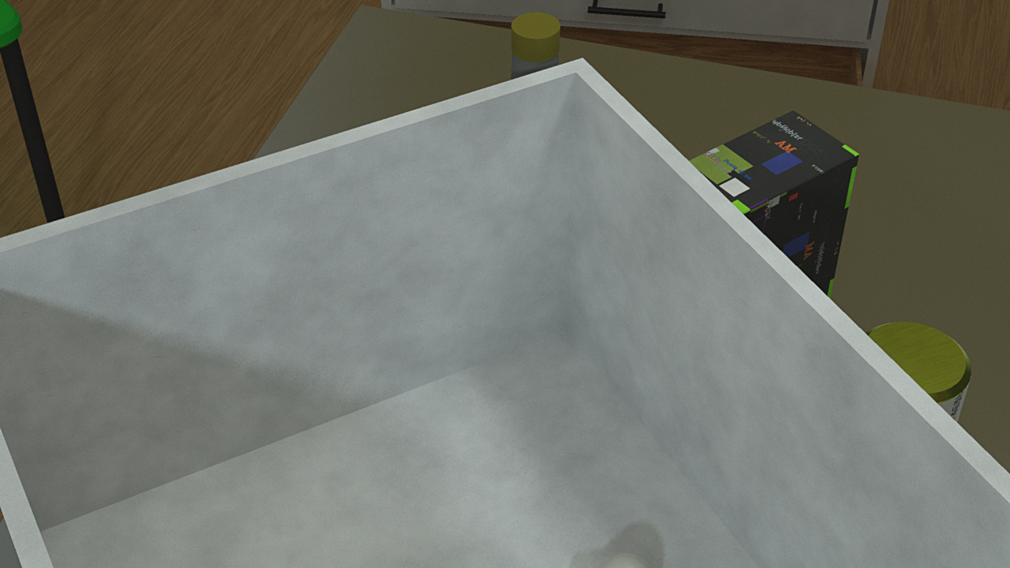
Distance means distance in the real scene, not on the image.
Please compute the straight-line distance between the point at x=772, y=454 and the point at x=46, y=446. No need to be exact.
approx. 420 mm
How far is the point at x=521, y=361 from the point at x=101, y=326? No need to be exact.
approx. 301 mm
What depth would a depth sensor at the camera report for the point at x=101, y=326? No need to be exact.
approx. 830 mm
